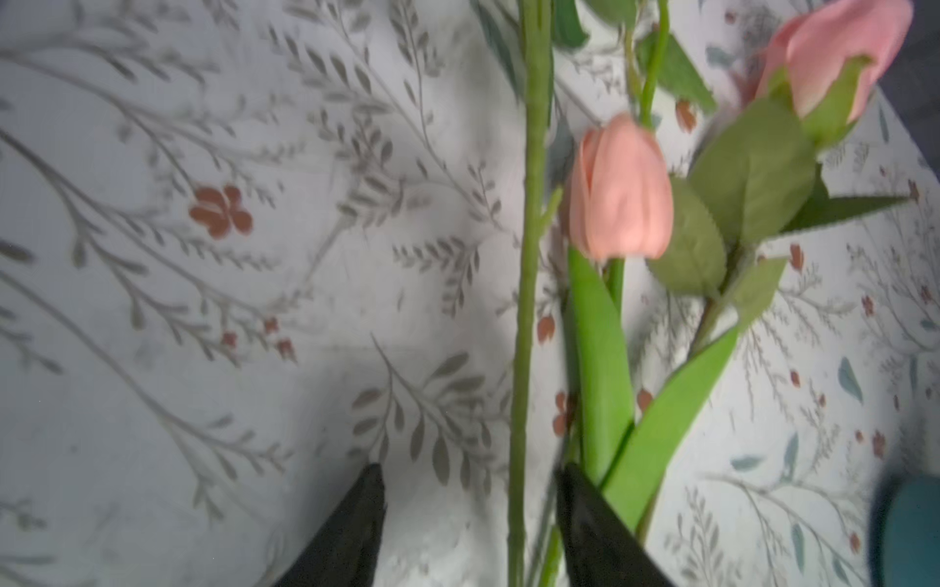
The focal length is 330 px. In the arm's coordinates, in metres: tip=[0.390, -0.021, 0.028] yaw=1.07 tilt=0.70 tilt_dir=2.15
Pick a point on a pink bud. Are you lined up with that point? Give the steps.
Pink bud: at (618, 193)
Where the gripper would land if lowered vertically: (451, 467)
Gap right in the image ≈ 0.045 m
Gap up in the image ≈ 0.080 m
Image right, in the arm's axes = (cos(yaw), sin(yaw)) = (cos(1.07), sin(1.07)) = (0.480, 0.877)
Image up, in the arm's axes = (-sin(yaw), cos(yaw)) = (-0.877, 0.480)
Move = gap right · image right + gap up · image up = 0.045 · (0.480, 0.877) + 0.080 · (-0.877, 0.480) = (-0.049, 0.078) m
New position = tip + move = (0.390, -0.021) + (-0.049, 0.078) = (0.341, 0.057) m
Distance to move = √((-0.049)² + 0.078²) = 0.092 m
Lined up (within 0.02 m)? 0.092 ≥ 0.02, so no
